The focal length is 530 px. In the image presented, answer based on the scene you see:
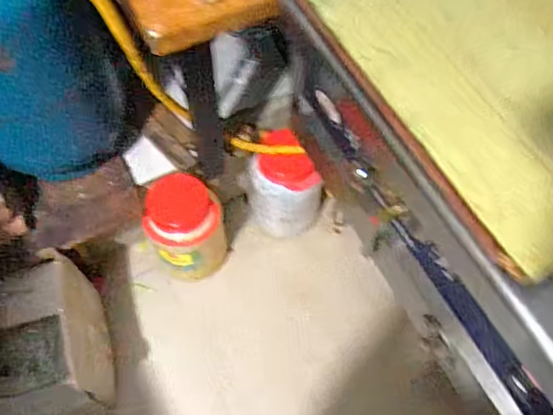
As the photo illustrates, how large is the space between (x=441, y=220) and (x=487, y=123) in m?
0.112

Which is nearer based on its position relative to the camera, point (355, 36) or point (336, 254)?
point (355, 36)

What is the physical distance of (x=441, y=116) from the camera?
49.5 cm

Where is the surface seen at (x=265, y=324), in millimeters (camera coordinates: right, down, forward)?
(-28, 281, 1265)

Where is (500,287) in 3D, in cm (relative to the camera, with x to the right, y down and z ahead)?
(21.5, 7.6, 50.4)

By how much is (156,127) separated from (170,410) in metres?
0.636

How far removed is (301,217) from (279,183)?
14.1cm

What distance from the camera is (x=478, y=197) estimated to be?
0.453 metres

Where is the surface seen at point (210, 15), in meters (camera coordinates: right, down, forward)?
(-0.089, -0.259, 0.711)

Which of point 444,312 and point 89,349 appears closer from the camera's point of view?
point 444,312

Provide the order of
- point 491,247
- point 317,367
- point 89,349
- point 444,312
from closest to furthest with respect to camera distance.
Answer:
point 491,247 < point 444,312 < point 89,349 < point 317,367

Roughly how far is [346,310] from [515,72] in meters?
0.829

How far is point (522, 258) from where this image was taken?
42.9 centimetres

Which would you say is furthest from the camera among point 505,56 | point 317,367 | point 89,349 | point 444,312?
point 317,367

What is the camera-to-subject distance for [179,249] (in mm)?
1106

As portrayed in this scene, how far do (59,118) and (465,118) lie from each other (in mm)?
775

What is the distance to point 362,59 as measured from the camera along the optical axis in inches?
20.07

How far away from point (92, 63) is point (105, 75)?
0.043 metres

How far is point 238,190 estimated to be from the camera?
1.358 m

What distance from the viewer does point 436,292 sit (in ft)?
2.388

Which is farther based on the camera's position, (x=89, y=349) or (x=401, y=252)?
(x=89, y=349)

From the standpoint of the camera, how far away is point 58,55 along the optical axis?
921 millimetres

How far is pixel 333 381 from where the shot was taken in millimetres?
1212
